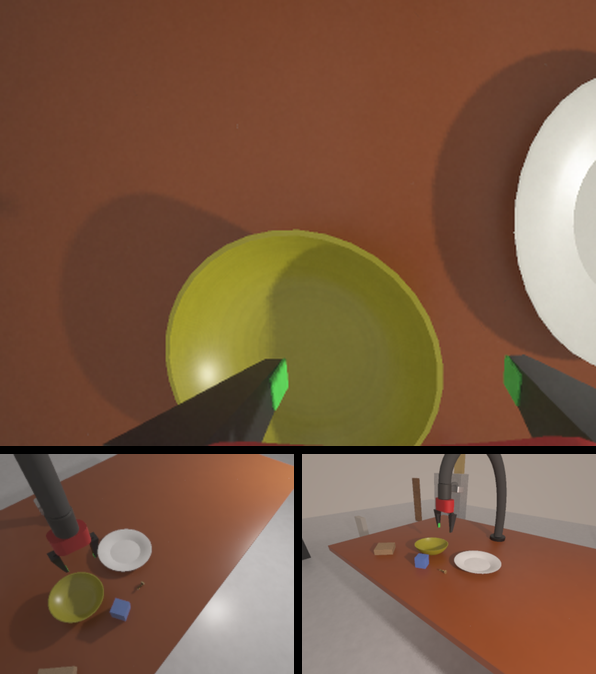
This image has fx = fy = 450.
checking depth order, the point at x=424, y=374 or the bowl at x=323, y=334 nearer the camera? The point at x=424, y=374.
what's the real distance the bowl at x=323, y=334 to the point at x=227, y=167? 0.121 m.
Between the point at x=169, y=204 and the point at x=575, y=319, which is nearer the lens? The point at x=575, y=319.
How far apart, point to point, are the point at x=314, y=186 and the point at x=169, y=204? 0.101 m.
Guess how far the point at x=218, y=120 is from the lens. 0.286 m.
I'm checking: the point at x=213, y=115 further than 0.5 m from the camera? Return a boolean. False
